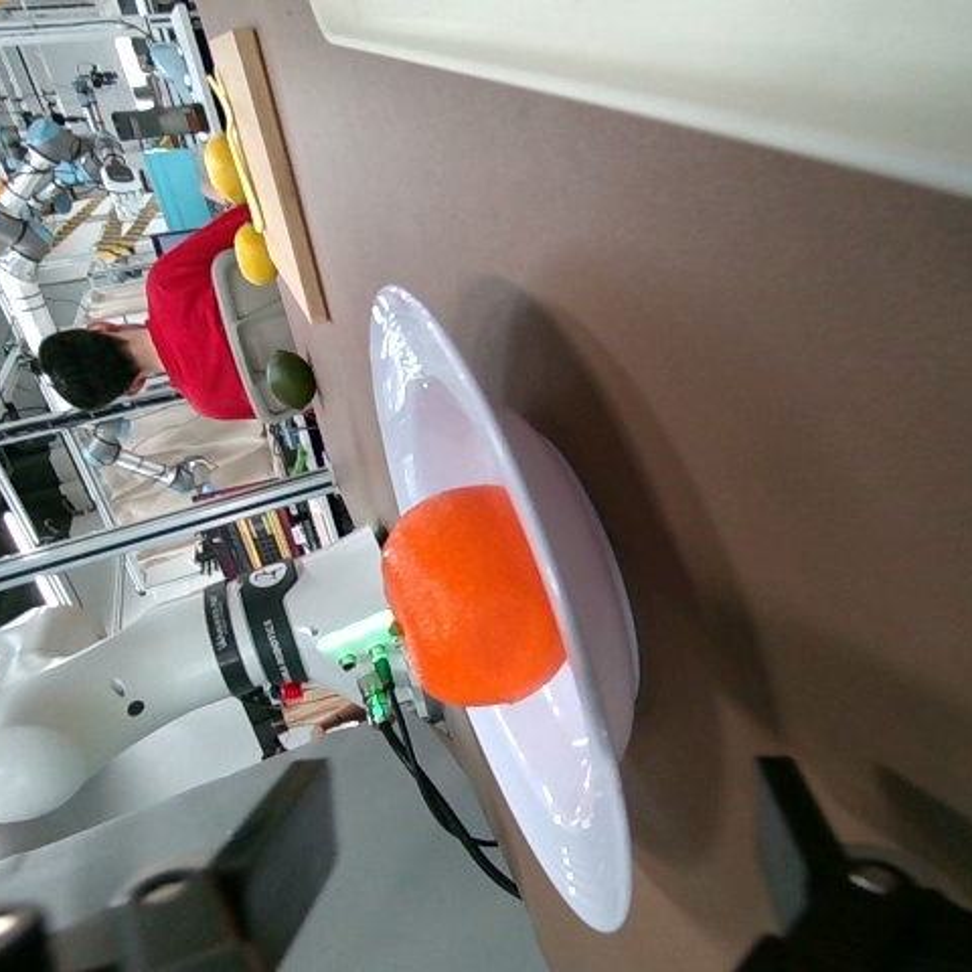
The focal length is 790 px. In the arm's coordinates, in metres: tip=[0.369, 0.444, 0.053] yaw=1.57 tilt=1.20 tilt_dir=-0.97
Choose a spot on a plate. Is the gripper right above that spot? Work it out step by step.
Plate: at (553, 748)
Spot straight below the gripper: (612, 745)
Error right in the picture: about -0.074 m
Error up in the picture: about -0.110 m
Picture right, in the arm's axes = (cos(yaw), sin(yaw)) = (cos(1.57), sin(1.57)) = (0.001, 1.000)
Picture up, in the arm's axes = (-sin(yaw), cos(yaw)) = (-1.000, 0.001)
Move = error right * picture right + error up * picture up = -0.074 * (0.001, 1.000) + (-0.110) * (-1.000, 0.001) = (0.110, -0.074) m
New position = tip + move = (0.369, 0.444) + (0.110, -0.074) = (0.479, 0.370) m
Distance to move = sqrt(0.110^2 + (-0.074)^2) = 0.133 m
Lined up (within 0.02 m)? 0.133 >= 0.02, so no
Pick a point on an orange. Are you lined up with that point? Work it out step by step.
Orange: at (462, 582)
Spot straight below the gripper: (612, 745)
Error right in the picture: about -0.076 m
Error up in the picture: about -0.013 m (measured in the arm's xy plane; from this camera angle, the point appears above the landing spot)
Picture right, in the arm's axes = (cos(yaw), sin(yaw)) = (cos(1.57), sin(1.57)) = (0.001, 1.000)
Picture up, in the arm's axes = (-sin(yaw), cos(yaw)) = (-1.000, 0.001)
Move = error right * picture right + error up * picture up = -0.076 * (0.001, 1.000) + (-0.013) * (-1.000, 0.001) = (0.013, -0.076) m
New position = tip + move = (0.369, 0.444) + (0.013, -0.076) = (0.382, 0.368) m
Distance to move = sqrt(0.013^2 + (-0.076)^2) = 0.077 m
Lined up (within 0.02 m)? 0.077 >= 0.02, so no
